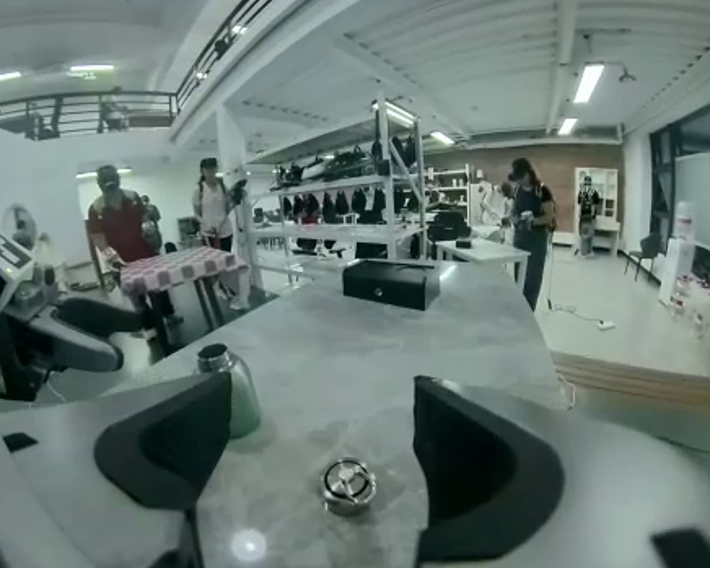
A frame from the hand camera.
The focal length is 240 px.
**Question:** What's the distance from my viewpoint to the spot at (287, 109), in meters? Round it.
**Answer:** 3.3 metres.

**Question:** Checking: how far is the spot at (474, 373) from my camera right now, in meters? Round it.
**Answer:** 0.4 metres.

**Question:** Please compute the straight-line distance between the spot at (287, 109) and the spot at (233, 450). Give it in meters. Round it.
**Answer:** 4.4 metres.

